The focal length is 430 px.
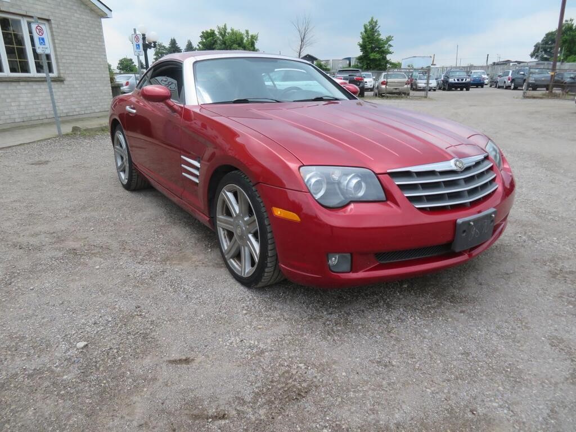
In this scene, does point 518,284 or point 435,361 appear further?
point 518,284

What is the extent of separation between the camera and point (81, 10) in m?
12.4

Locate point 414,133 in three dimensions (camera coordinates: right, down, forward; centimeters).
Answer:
(79, -52, 267)

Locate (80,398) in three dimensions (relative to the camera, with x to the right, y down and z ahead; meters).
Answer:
(-0.90, 0.79, 1.85)

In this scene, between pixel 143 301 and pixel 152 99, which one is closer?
pixel 143 301

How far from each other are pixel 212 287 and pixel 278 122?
114cm

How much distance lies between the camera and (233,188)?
103 inches

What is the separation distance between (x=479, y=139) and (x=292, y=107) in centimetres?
134

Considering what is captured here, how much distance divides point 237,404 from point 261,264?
850 millimetres

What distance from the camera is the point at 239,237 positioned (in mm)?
2678

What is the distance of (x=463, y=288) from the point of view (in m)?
2.75

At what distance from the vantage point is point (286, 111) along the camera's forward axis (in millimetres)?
3025

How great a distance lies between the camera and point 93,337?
2.27 metres

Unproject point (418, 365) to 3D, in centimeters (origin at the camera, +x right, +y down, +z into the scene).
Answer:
(63, 72, 206)

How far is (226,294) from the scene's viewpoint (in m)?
2.70

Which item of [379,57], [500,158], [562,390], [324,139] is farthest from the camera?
[379,57]

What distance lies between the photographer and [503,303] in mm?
2580

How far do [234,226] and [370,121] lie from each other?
3.72ft

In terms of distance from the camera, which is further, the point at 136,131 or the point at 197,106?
the point at 136,131

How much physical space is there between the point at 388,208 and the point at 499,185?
983mm

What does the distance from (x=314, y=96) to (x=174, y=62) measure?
49.5 inches

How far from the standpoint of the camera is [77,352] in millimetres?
2150

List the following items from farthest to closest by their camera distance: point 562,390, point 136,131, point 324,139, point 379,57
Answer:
point 379,57
point 136,131
point 324,139
point 562,390
